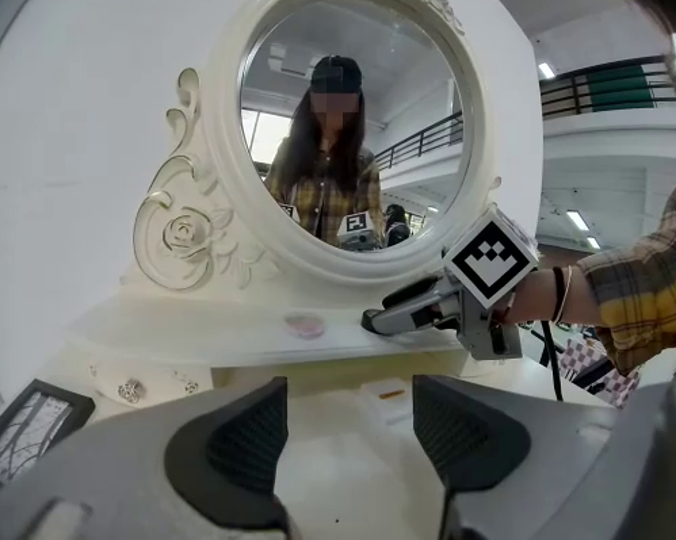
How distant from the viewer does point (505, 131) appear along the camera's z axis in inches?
14.73

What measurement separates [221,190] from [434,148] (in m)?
4.545

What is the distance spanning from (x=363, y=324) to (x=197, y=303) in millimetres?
239

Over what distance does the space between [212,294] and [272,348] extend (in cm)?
14.6

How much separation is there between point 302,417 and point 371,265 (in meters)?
0.233

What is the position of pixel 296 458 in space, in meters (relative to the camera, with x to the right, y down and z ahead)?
(-0.044, 0.185, 0.154)

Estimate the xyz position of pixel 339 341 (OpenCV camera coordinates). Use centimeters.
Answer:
(0.1, 8.4, 22.9)

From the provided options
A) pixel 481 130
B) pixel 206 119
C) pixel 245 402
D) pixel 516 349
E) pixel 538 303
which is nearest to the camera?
pixel 245 402

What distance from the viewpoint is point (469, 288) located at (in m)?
0.164

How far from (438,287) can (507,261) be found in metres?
0.083

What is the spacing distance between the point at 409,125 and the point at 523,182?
459.0cm

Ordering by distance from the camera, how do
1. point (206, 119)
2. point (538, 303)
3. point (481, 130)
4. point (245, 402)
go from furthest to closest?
point (481, 130)
point (206, 119)
point (538, 303)
point (245, 402)

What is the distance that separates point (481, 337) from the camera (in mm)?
182

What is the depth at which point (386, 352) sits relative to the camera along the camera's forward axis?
23.6cm

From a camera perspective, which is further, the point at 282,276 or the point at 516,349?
the point at 282,276

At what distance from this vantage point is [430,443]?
64 millimetres

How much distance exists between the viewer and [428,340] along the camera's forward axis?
0.862ft

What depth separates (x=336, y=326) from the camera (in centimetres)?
26.9

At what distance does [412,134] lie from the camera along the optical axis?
3909mm

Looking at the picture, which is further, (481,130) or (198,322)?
(481,130)

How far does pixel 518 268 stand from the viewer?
5.51 inches

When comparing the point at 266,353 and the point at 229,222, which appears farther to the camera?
the point at 229,222

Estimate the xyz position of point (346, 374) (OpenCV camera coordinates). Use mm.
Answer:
(12, 167, 301)
